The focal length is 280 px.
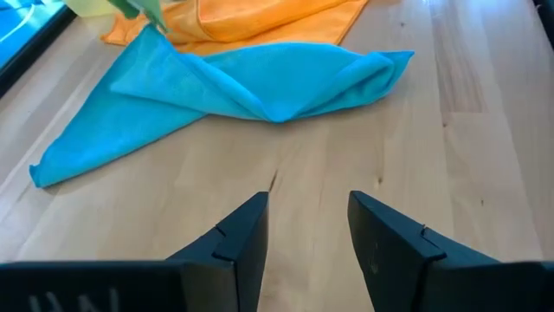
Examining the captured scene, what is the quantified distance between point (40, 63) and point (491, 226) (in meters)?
0.654

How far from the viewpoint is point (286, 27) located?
352mm

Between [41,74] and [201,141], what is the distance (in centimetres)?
36.7

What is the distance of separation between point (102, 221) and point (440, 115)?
32.2 centimetres

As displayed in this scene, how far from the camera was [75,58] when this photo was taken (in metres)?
0.452

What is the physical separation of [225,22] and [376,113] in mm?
223

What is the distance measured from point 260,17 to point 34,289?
0.362m

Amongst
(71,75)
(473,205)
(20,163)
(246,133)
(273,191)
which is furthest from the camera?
(71,75)

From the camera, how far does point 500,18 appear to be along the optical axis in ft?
0.935

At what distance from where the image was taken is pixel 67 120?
1.198 ft

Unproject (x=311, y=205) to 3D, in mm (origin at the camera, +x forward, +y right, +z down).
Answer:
(224, 25, 37)

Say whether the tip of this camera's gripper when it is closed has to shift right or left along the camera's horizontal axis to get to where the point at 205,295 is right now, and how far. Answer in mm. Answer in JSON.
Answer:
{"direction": "left", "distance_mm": 22}

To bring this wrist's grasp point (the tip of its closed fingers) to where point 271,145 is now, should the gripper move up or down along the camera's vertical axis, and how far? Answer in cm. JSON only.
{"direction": "up", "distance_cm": 3.2}

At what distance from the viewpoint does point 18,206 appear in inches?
11.79

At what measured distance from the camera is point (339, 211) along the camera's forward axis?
216mm

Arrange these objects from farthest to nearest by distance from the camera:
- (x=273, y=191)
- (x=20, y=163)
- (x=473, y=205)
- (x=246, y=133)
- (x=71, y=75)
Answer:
(x=71, y=75)
(x=20, y=163)
(x=246, y=133)
(x=273, y=191)
(x=473, y=205)

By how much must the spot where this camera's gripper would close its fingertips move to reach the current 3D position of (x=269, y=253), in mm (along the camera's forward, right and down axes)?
(101, -18, 52)

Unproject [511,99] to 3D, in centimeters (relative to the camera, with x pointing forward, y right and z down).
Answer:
(23.3, 19.5, -5.0)

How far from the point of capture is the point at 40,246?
10.39 inches

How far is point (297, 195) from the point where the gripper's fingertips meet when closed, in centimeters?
12.3

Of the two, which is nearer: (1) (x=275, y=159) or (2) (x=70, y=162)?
(1) (x=275, y=159)

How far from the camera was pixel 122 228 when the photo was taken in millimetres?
254

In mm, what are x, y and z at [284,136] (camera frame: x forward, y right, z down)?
(268, 5, -21)

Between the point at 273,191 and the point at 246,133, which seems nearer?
the point at 273,191

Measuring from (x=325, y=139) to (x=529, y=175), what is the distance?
15.1cm

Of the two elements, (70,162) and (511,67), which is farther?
(70,162)

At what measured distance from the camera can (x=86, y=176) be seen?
0.301 metres
